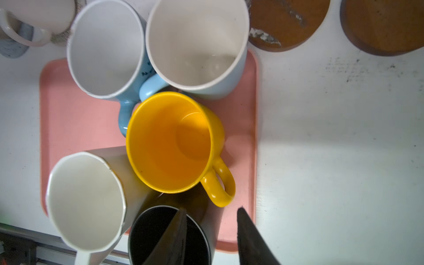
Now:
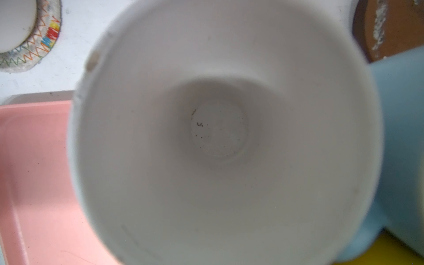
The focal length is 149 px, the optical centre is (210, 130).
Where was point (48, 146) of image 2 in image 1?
[70, 85]
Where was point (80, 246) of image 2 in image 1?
[77, 147]
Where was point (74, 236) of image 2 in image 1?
[75, 140]
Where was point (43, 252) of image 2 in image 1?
[59, 149]
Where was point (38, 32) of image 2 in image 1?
[74, 24]
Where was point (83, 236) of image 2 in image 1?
[79, 141]
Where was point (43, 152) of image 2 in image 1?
[68, 88]
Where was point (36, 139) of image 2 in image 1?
[66, 81]
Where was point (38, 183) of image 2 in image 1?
[63, 106]
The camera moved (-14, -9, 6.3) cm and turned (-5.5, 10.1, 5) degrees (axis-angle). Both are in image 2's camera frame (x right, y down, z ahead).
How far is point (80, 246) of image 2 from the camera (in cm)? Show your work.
In image 1: (77, 147)
Lens distortion: small, but non-square pixels can throw off triangulation
Depth ≈ 16.1 cm
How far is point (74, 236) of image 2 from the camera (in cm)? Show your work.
In image 1: (75, 140)
Lens distortion: small, but non-square pixels can throw off triangulation
Depth ≈ 16.0 cm
